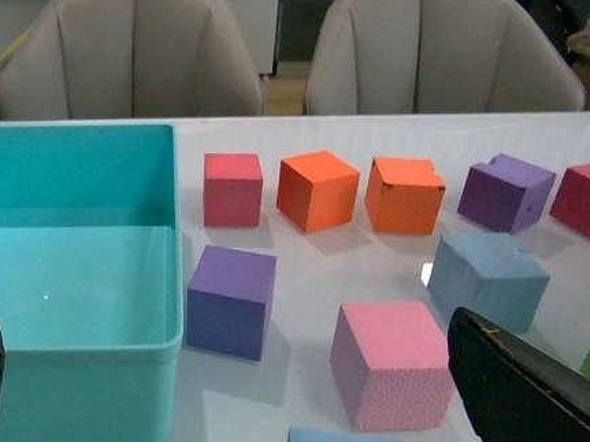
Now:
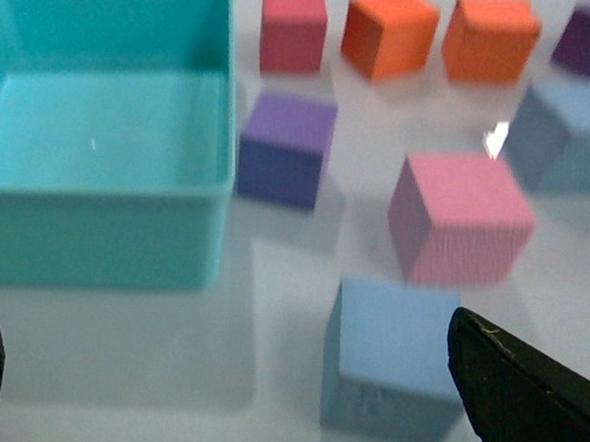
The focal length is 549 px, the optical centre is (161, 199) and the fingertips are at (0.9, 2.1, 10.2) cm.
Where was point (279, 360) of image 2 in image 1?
out of view
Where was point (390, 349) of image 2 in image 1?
out of view
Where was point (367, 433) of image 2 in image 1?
out of view
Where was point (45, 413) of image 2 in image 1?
out of view
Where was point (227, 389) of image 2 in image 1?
out of view
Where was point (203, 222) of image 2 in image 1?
[154, 376]
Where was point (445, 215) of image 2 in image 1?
[381, 361]
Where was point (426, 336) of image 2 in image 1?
out of view
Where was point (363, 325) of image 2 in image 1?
out of view
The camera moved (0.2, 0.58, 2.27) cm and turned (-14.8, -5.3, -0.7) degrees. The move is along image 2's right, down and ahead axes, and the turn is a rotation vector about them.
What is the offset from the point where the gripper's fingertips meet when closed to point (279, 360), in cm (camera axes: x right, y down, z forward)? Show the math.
In image 1: out of view, so can't triangulate
Depth by eye ≈ 32.5 cm
Right of the camera = (x - centre x) * depth / focal length = (279 - 161) * 32.5 / 549 = 7.0 cm
Down from the camera = (y - centre y) * depth / focal length = (360 - 199) * 32.5 / 549 = 9.5 cm
Offset = (right, down, depth) - fingertips = (7.0, 9.5, 32.5) - (0.9, 2.1, 10.2) = (6.1, 7.4, 22.3) cm
Would the fingertips close on that exact spot? no
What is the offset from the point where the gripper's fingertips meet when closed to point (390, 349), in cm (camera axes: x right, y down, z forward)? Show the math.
In image 1: out of view, so can't triangulate
Depth by eye ≈ 25.6 cm
Right of the camera ≈ 10.8 cm
Down from the camera ≈ 7.1 cm
Offset = (right, down, depth) - fingertips = (10.8, 7.1, 25.6) - (0.9, 2.1, 10.2) = (9.9, 5.0, 15.4) cm
Would the fingertips close on that exact spot? no
